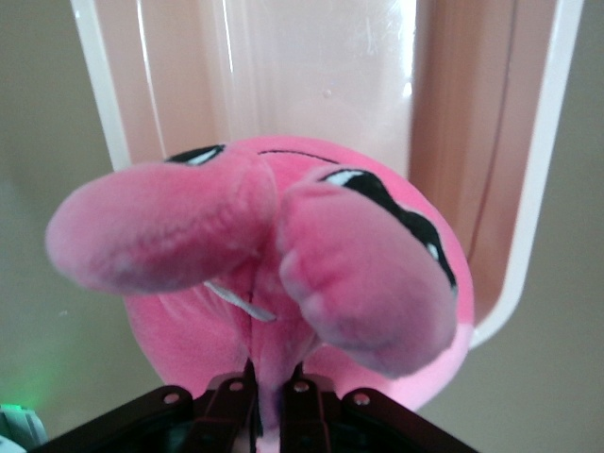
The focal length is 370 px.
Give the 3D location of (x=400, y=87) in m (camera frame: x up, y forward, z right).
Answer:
(0.120, 0.309, 0.082)

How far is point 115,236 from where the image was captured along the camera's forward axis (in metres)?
0.099

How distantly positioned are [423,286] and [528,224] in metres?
0.149

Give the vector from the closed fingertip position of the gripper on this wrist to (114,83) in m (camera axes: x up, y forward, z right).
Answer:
(0.137, 0.031, -0.091)

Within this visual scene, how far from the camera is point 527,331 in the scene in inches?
15.54

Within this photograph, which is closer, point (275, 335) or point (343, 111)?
point (275, 335)

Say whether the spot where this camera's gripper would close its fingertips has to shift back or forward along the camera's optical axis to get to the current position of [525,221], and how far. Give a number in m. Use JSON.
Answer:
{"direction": "forward", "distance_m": 0.047}

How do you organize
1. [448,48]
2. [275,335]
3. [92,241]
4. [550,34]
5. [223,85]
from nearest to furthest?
[92,241] → [275,335] → [550,34] → [448,48] → [223,85]

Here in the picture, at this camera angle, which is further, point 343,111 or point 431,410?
point 431,410

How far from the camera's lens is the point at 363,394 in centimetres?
11.1

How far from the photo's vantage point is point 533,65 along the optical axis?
0.617 ft

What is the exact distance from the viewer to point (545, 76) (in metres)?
0.181

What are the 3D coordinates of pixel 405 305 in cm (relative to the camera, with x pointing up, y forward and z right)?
(-2.1, 10.0, 2.8)

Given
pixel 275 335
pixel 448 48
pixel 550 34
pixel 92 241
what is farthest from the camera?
pixel 448 48

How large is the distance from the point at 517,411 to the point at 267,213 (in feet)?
1.573

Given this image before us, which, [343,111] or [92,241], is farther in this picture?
[343,111]

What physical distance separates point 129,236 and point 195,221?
18mm

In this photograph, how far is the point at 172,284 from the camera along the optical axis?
113 mm

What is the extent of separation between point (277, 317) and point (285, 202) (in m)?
0.038

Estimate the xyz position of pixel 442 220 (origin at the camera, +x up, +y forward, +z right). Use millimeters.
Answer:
(3, 164, 62)

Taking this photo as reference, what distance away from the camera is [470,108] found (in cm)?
26.4

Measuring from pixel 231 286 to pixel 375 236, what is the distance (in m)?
0.050

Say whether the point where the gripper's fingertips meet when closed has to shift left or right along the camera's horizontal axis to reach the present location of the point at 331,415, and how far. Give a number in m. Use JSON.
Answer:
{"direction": "right", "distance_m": 0.019}

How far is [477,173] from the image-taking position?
25.4 cm

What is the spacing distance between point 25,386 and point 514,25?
0.653m

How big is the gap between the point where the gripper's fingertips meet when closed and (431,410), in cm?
36.9

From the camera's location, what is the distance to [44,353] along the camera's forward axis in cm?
45.9
